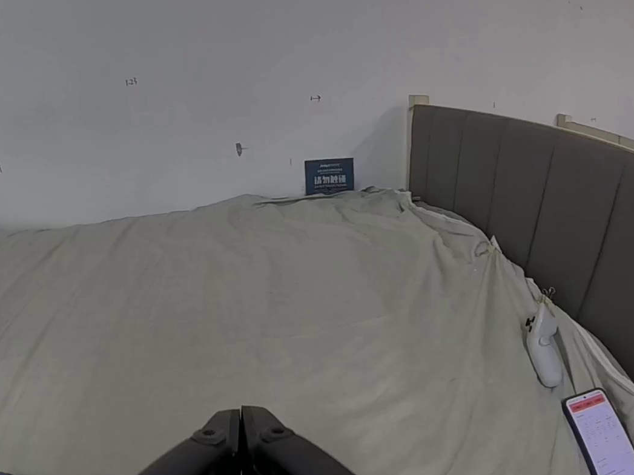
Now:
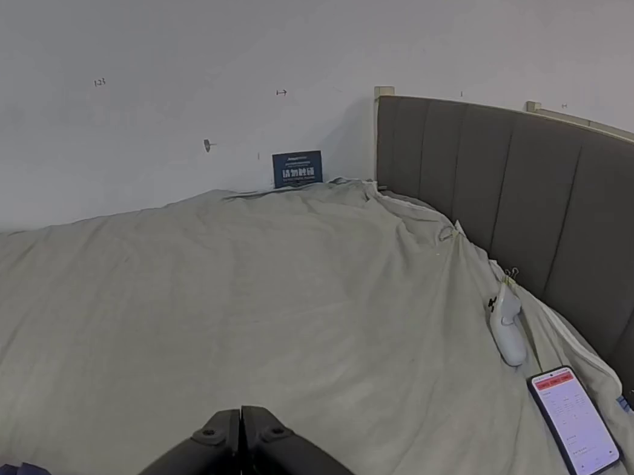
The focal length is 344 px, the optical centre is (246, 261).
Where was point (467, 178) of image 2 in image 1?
[505, 194]
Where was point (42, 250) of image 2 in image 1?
[68, 249]
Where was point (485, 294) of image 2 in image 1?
[523, 313]
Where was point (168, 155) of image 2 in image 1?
[199, 158]
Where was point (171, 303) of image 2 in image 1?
[205, 311]
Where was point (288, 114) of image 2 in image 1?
[321, 120]
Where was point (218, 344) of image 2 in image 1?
[256, 357]
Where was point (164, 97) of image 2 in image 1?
[196, 98]
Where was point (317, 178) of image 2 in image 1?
[349, 186]
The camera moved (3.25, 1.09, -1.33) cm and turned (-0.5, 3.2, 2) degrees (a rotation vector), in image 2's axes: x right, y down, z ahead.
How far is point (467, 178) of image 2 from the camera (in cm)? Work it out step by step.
Same point in image 1: (505, 194)
Lens distortion: too large to triangulate
Estimated depth ~ 60.5 cm
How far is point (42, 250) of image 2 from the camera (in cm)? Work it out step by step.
Same point in image 1: (68, 249)
Lens distortion: too large to triangulate
Estimated depth ~ 90.2 cm
